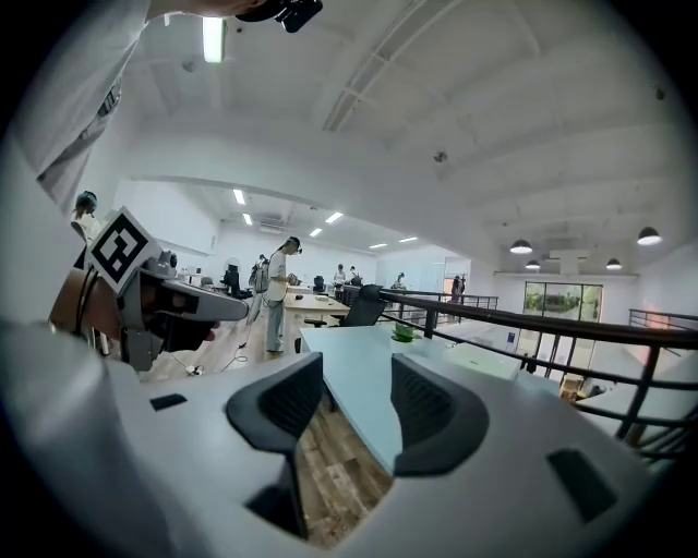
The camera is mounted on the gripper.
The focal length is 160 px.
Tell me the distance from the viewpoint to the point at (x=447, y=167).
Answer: 2757 mm.
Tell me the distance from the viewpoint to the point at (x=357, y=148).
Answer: 2348 mm.
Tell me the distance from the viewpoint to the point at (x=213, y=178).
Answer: 1511 mm.
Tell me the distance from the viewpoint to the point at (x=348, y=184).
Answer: 2390 mm.
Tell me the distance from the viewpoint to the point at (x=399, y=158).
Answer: 2752 mm.
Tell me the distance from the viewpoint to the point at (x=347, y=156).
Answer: 2299 mm.
